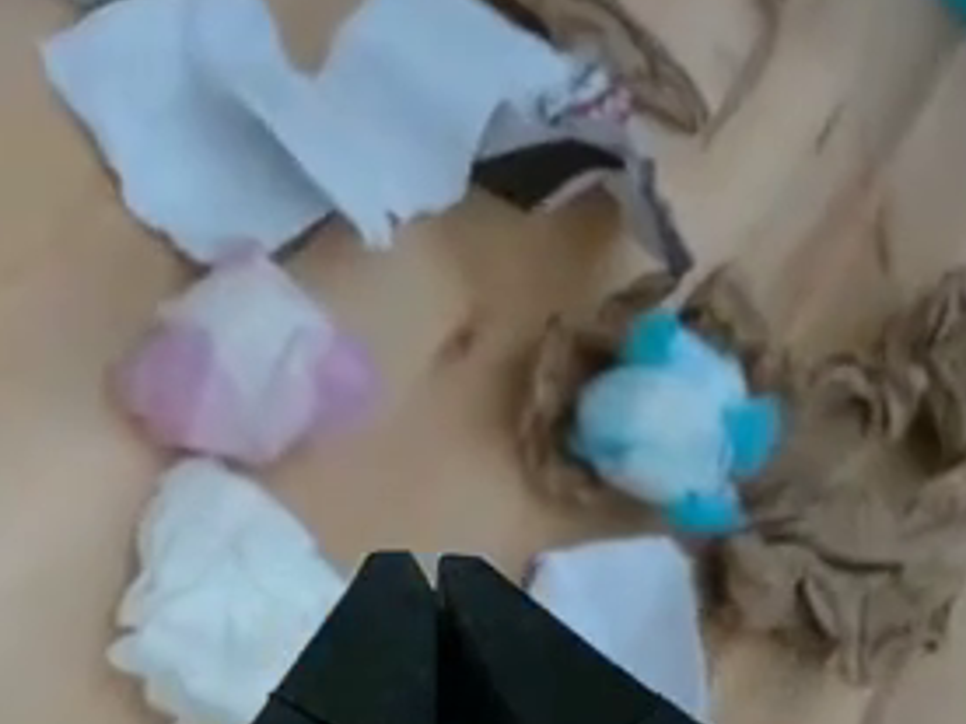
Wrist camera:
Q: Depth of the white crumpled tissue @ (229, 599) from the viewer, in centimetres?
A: Somewhere near 25.3 cm.
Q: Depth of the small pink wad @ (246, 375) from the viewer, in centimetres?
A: Somewhere near 26.5 cm.
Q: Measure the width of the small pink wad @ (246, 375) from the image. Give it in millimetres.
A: It measures about 48 mm.
